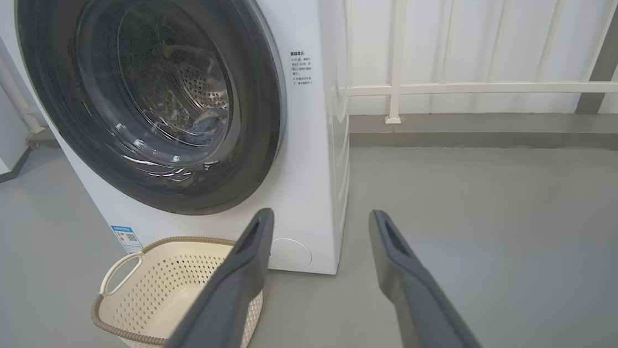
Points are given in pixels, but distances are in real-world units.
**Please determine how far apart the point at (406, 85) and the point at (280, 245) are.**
About 831 mm.

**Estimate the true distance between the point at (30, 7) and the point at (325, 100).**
About 458 mm.

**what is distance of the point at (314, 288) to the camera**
About 594 mm.

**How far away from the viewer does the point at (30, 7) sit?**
About 375 mm.

